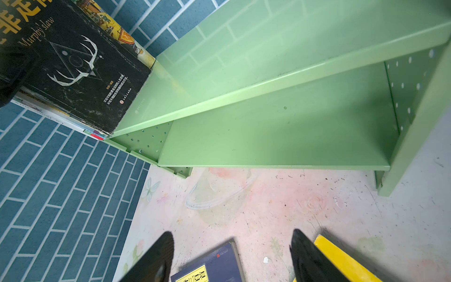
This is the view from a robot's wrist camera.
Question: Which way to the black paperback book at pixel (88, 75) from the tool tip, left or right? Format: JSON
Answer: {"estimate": "left"}

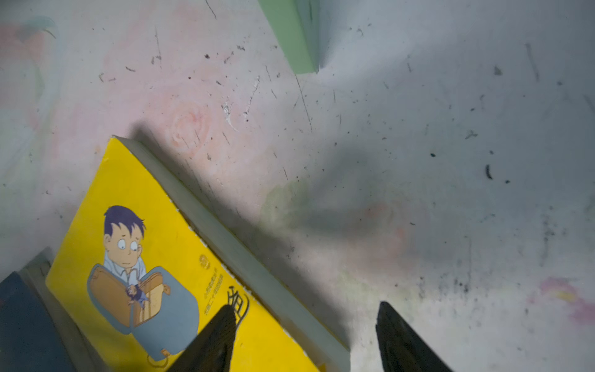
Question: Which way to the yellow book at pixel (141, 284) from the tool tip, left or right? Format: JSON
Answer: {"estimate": "left"}

